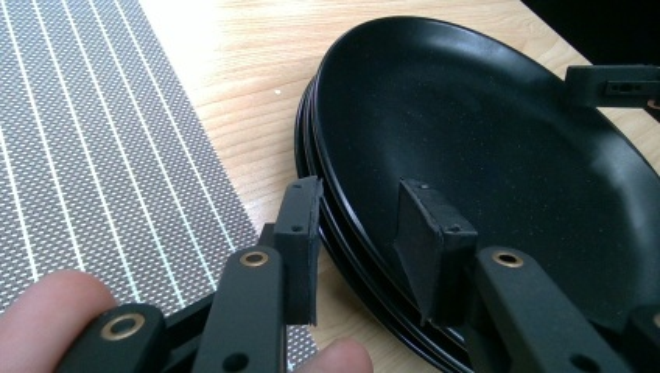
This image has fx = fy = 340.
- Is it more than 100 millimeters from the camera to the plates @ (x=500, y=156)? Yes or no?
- Yes.
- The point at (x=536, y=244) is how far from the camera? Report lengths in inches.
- Approximately 7.0 inches.
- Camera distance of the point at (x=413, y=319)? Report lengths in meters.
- That's 0.097 meters.
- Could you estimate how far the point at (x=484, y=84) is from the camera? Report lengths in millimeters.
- 233 millimeters, roughly.
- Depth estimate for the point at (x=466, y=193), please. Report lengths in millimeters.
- Its depth is about 190 millimeters.
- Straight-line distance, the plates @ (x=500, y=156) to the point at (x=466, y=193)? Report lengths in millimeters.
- Around 44 millimeters, point to point.
